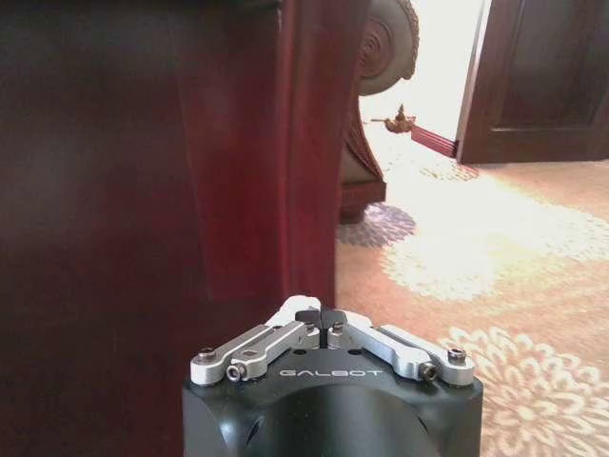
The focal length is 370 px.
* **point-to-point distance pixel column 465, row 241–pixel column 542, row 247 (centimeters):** 23.6
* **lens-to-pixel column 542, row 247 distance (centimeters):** 118.4
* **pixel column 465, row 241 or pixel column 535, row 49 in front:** pixel column 465, row 241
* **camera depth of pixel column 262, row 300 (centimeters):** 88.0
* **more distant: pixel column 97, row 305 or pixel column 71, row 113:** pixel column 97, row 305
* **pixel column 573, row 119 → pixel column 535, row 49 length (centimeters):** 42.5
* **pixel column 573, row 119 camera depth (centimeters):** 180.2
